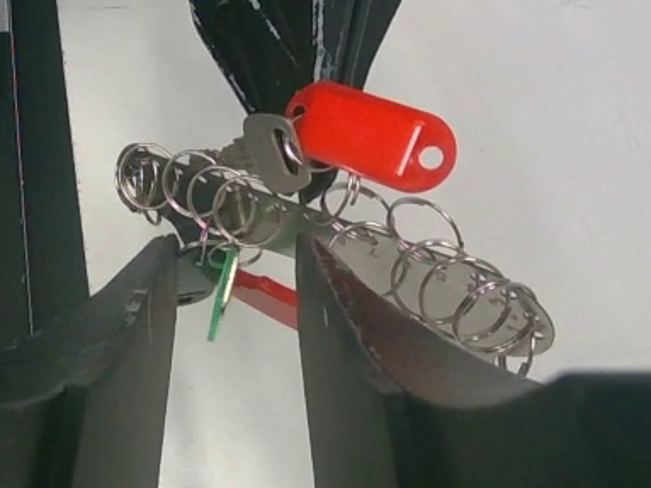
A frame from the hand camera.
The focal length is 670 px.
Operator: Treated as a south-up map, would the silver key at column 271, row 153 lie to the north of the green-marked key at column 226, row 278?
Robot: no
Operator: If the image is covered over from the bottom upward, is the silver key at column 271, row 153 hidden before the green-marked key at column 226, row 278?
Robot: no
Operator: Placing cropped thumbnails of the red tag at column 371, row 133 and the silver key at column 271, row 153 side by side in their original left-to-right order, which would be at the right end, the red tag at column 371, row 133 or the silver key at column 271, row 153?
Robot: the red tag
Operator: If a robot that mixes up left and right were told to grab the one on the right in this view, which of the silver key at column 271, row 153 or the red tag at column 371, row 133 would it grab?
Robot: the silver key
